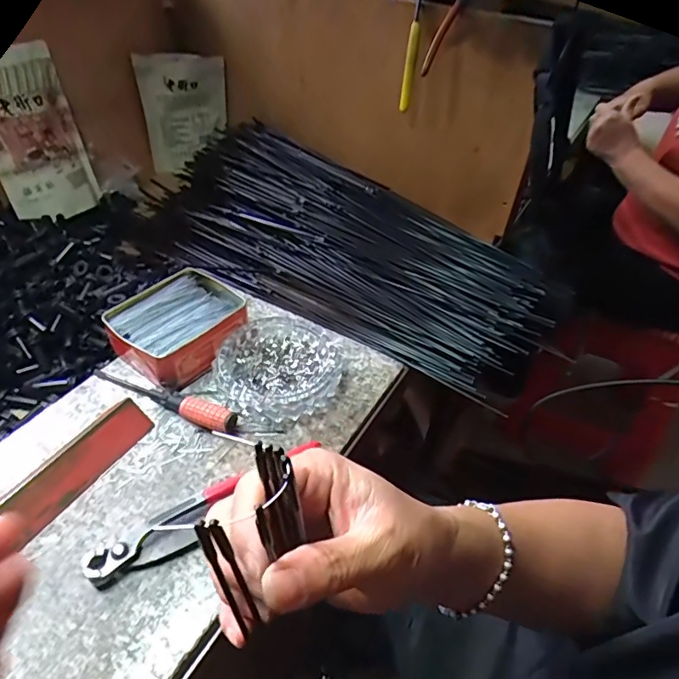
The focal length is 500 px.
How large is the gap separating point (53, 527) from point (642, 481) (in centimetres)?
162.9

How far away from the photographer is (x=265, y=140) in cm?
81.5

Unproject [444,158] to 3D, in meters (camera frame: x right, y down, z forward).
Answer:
(0.176, -0.302, 0.837)

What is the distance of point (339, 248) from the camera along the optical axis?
0.673m

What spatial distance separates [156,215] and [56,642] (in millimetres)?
610

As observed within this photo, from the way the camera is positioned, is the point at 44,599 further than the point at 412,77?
No

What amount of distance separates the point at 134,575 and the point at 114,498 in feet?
0.234

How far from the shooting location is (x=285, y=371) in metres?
0.517

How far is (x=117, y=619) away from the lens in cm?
34.7

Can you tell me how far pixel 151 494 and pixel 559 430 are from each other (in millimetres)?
1273

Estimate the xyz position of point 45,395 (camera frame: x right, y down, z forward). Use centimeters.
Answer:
(-29.7, 5.6, 50.4)

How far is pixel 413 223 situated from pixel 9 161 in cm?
55.0

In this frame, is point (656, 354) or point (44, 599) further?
point (656, 354)

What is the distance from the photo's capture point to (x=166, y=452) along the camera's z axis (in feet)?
1.471

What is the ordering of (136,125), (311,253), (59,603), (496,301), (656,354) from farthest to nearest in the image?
(656,354), (136,125), (311,253), (496,301), (59,603)

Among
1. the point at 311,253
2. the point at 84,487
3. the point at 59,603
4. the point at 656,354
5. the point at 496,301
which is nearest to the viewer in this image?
the point at 59,603

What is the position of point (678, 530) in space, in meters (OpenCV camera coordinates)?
(0.199, 0.112, 0.294)

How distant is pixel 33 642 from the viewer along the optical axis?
1.096ft

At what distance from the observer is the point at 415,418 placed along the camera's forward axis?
1260mm

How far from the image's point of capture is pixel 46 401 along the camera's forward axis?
497mm

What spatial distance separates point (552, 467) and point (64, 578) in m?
1.416

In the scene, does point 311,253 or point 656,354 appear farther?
point 656,354

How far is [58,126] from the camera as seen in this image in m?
0.698
